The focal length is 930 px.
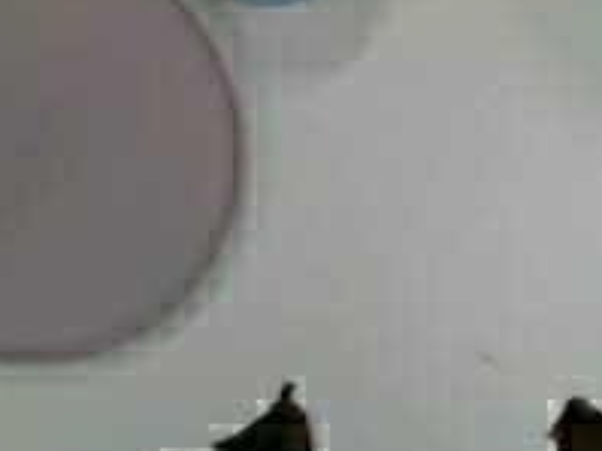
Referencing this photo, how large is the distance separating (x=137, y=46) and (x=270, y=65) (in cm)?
7.8

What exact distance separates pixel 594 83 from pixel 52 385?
1.164 feet

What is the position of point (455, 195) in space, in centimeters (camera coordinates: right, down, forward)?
(8.8, -1.7, 54.0)

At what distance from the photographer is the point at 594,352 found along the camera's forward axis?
537 mm

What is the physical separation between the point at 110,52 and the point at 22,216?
100 mm

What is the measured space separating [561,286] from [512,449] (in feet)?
0.32

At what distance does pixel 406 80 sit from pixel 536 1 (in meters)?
0.09

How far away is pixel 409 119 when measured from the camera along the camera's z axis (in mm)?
541

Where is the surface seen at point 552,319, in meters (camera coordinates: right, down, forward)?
(0.143, 0.054, 0.537)

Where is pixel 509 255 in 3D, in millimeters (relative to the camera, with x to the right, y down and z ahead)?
(119, 18, 539)

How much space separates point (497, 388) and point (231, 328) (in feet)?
0.51

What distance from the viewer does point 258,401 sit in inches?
20.56

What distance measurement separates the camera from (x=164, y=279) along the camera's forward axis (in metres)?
0.50

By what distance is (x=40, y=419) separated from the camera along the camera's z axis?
51.4cm

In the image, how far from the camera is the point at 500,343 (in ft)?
1.75

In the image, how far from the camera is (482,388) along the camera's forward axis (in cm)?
53.1

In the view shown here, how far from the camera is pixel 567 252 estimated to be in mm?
541

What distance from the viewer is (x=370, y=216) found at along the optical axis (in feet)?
1.76
